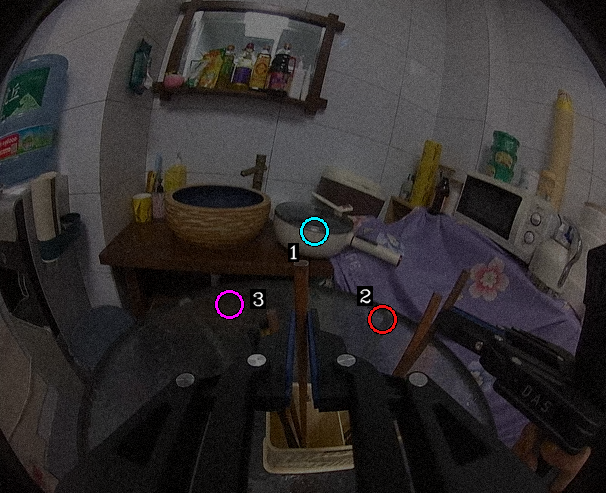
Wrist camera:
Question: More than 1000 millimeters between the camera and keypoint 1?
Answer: No.

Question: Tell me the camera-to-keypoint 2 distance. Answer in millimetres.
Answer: 563

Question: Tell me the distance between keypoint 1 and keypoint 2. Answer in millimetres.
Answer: 327

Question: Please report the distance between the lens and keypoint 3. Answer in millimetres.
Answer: 511

